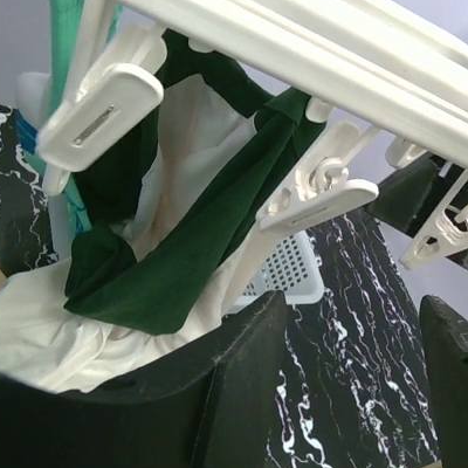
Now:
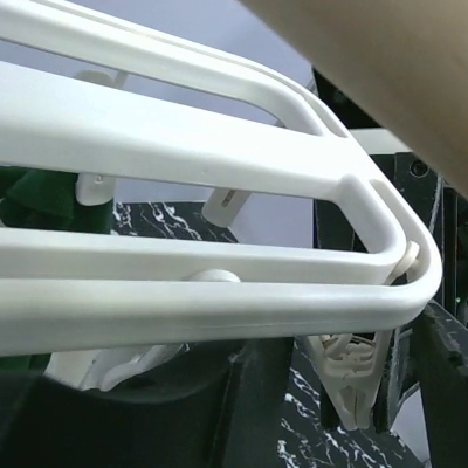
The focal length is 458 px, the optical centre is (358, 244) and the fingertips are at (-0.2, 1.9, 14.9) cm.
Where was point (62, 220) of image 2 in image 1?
[293, 123]
